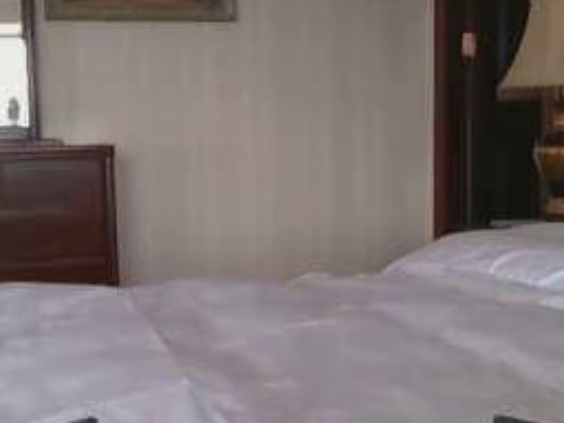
Prompt: Which one's nearer, the point at x=80, y=175 or the point at x=428, y=391? Tell me briefly.
Response: The nearer one is the point at x=428, y=391.

Prompt: what is distance of the point at x=137, y=283 to the camera
Tell me briefly.
Response: Looks like 3.71m.

Prompt: camera to the point at x=424, y=131 distance pls
Tell me briefly.
Response: Its depth is about 4.11m.

